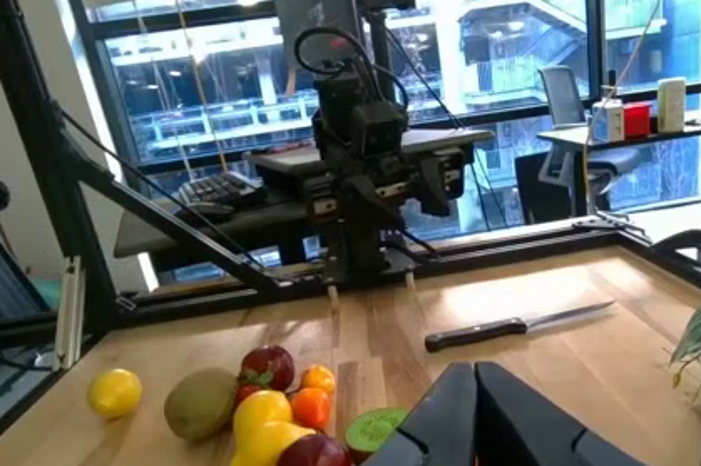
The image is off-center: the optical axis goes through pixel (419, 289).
**In cm, what are the coordinates of the halved green kiwi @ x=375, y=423 in a camera-aligned frame (x forward, y right, z down) whose origin is the gripper's fingertip point?**
(27.3, -4.9, 7.7)

**What is the position of the dark red apple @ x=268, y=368 relative to the gripper's fingertip point, as x, y, z in cm with camera axes x forward, y right, z down?**
(37.0, -15.3, 5.3)

